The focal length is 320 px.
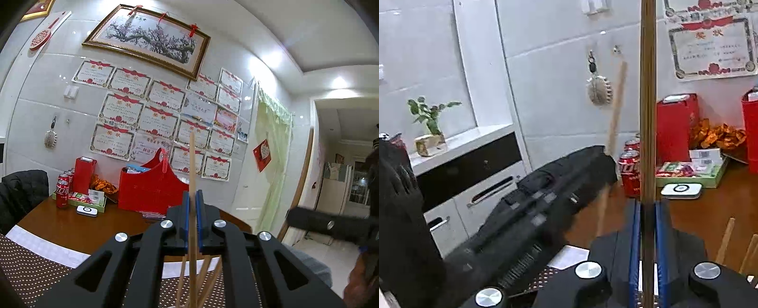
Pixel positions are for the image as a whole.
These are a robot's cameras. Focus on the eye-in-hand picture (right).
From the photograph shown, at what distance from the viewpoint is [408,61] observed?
56.85 inches

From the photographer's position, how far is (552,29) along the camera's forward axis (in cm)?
125.9

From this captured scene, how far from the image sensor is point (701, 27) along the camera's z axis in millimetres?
886

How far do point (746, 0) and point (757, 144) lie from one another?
439 mm

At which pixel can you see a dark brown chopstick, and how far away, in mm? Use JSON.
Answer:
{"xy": [647, 99], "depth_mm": 117}

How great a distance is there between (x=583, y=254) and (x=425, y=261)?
0.541 metres

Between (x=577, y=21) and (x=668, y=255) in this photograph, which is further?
(x=577, y=21)

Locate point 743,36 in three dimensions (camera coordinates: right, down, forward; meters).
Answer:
(0.513, -0.356, 0.809)

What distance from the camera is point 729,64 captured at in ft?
2.854

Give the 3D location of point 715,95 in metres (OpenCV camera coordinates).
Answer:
(0.466, -0.188, 0.937)

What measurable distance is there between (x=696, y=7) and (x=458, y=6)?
1277 millimetres

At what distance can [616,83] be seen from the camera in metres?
1.157

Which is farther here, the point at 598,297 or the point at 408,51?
the point at 408,51

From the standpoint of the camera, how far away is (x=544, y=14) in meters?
1.258

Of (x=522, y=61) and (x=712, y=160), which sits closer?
(x=712, y=160)

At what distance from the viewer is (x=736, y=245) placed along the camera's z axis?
1.694 ft

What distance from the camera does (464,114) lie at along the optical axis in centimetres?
170.8

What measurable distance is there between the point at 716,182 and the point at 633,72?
516 millimetres

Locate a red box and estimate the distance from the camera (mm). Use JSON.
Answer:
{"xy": [675, 127], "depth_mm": 919}
